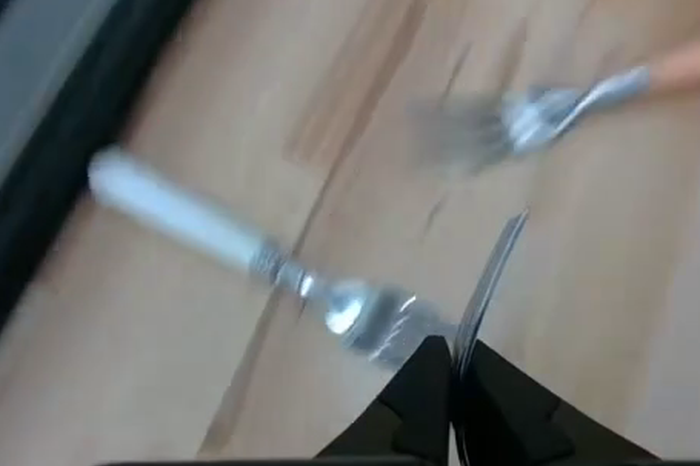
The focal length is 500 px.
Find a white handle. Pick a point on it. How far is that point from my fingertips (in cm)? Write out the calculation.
Where the fingertips would meet: pixel (454, 360), depth ≈ 11.0 cm
White handle: pixel (128, 185), depth ≈ 19.6 cm
Ahead = object depth − fingertip depth = 19.6 − 11.0 = 8.6 cm
Right of the fingertips ≈ -12.1 cm
Down from the fingertips ≈ -5.4 cm
Straight-line distance = √(ahead² + right² + down²) = √(8.6² + (-12.1)² + (-5.4)²) = 15.8 cm
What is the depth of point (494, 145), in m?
0.192
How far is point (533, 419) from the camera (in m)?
0.068
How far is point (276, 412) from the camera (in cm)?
17.6
